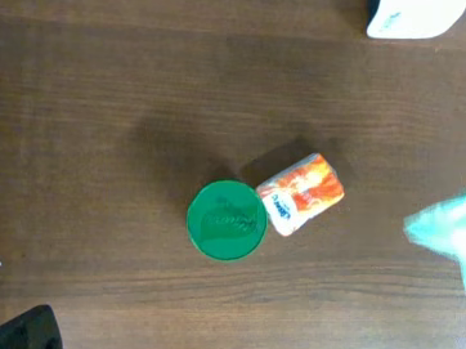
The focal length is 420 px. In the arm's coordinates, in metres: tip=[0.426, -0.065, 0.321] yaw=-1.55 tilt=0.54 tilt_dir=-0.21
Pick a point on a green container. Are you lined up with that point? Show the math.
Green container: pixel (225, 211)
Where the gripper would land: (225, 239)
Offset right in the image ≈ 0.000 m
Offset up in the image ≈ 0.022 m
Image right, in the arm's axes = (cos(yaw), sin(yaw)) = (cos(-1.55), sin(-1.55)) = (0.021, -1.000)
Image up, in the arm's axes = (-sin(yaw), cos(yaw)) = (1.000, 0.021)
Move = offset right × image right + offset up × image up = 0.000 × (0.021, -1.000) + 0.022 × (1.000, 0.021) = (0.022, 0.000) m
New position = tip + move = (0.426, -0.065) + (0.022, 0.000) = (0.448, -0.065) m
Length of the move = √(0.022² + 0.000²) = 0.022 m
Lined up (within 0.02 m)? 0.022 ≥ 0.02, so no
